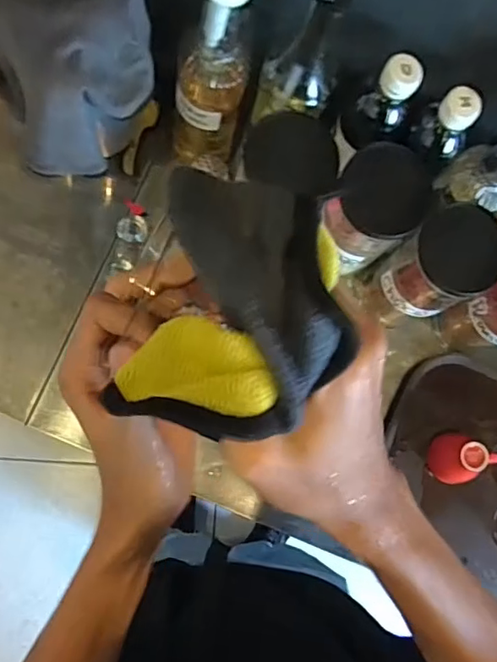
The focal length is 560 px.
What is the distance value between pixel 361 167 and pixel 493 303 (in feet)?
0.713

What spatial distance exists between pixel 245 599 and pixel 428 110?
0.497 m

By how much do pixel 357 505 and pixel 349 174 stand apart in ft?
1.377

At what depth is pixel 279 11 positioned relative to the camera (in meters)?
0.574

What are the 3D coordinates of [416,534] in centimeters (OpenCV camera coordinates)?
(8.1, 9.9, 25.7)

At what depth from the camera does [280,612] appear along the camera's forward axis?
1.474ft

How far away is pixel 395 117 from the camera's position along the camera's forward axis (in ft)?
1.943

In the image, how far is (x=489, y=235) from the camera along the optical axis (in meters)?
0.596

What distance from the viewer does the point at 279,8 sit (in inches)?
22.49

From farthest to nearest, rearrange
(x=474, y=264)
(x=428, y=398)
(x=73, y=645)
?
(x=428, y=398) > (x=474, y=264) > (x=73, y=645)

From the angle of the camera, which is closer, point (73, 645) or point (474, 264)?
point (73, 645)

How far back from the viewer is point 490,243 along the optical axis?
0.597m

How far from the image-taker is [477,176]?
2.010 feet

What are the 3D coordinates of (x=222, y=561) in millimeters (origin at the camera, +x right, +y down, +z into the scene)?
(-28, 249, 562)

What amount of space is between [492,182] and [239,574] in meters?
0.473

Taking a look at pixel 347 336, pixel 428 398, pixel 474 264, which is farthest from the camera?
pixel 428 398

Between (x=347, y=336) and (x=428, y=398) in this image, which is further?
(x=428, y=398)

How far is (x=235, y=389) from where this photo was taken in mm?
190

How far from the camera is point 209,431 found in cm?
19.0

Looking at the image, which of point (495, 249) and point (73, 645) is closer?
point (73, 645)

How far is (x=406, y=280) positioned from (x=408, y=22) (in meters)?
0.264

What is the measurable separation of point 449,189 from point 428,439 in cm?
30.9

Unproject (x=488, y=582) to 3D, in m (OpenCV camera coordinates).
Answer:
(0.317, 0.336, 0.700)
